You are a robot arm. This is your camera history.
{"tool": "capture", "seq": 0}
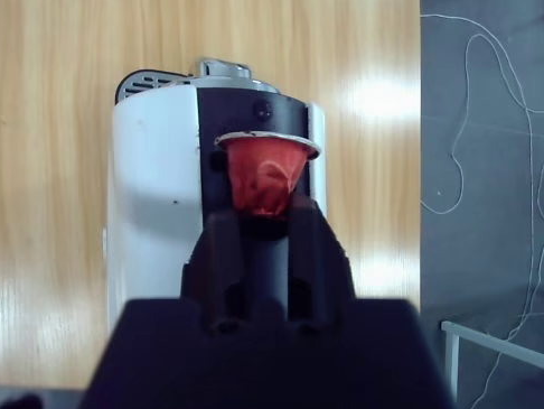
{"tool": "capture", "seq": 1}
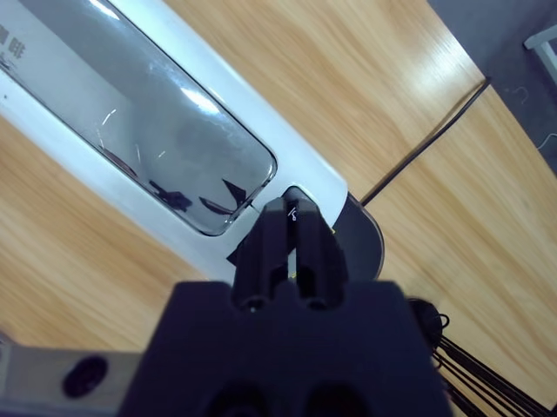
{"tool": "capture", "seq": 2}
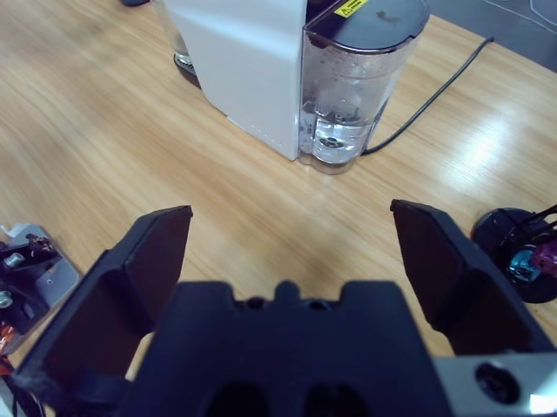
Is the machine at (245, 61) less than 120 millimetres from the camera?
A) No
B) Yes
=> A
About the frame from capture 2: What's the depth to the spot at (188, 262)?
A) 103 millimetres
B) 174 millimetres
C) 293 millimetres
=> C
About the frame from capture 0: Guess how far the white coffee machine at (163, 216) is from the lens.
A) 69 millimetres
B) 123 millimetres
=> B
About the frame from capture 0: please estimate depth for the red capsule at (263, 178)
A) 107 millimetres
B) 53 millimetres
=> A
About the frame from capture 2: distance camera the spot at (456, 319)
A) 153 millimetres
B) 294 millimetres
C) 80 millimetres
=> C
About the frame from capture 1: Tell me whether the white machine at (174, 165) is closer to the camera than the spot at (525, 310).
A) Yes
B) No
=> A
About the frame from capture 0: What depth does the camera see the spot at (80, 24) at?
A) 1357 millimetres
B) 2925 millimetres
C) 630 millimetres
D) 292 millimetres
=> D
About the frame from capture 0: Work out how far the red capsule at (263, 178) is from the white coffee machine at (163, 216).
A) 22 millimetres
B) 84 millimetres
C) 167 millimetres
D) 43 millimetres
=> D
